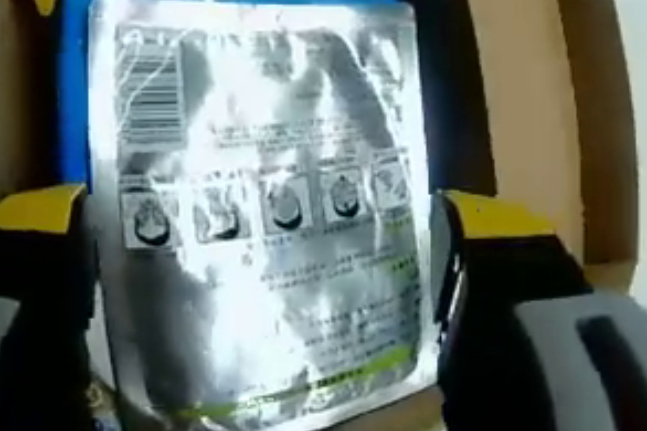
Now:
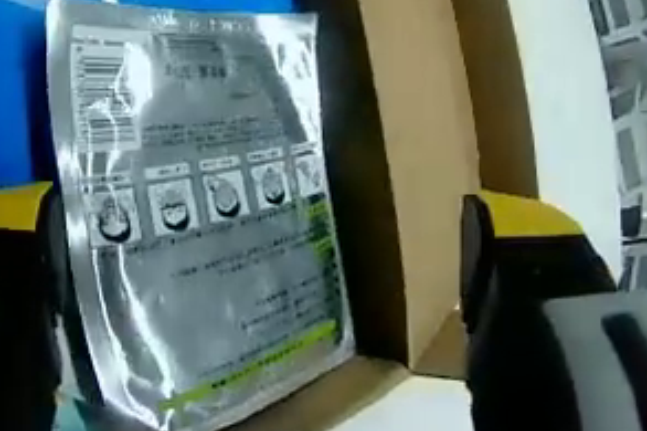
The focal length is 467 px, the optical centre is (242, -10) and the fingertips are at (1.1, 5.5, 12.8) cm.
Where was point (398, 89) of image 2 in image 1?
[503, 91]
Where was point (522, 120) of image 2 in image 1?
[626, 128]
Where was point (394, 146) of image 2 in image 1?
[499, 155]
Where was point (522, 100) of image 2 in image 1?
[626, 106]
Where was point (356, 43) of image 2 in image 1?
[462, 39]
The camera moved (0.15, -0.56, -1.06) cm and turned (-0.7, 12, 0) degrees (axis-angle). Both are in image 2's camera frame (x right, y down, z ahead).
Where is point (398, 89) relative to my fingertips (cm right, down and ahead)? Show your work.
In image 1: (503, 91)
Lens distortion: too large to triangulate
Estimated depth ≈ 19.5 cm
Right of the camera ≈ 6.9 cm
Down from the camera ≈ 4.4 cm
From the fingertips = (right, down, depth) − fingertips = (6.9, 4.4, 19.5) − (1.1, 5.5, 12.8) = (5.8, -1.1, 6.7) cm
Is that point where the fingertips would close? no
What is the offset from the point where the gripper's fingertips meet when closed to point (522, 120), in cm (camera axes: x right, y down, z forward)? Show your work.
In image 1: (626, 128)
Lens distortion: too large to triangulate
Estimated depth ≈ 25.9 cm
Right of the camera ≈ 18.4 cm
Down from the camera ≈ 8.6 cm
From the fingertips = (right, down, depth) − fingertips = (18.4, 8.6, 25.9) − (1.1, 5.5, 12.8) = (17.3, 3.1, 13.1) cm
Is that point where the fingertips would close? no
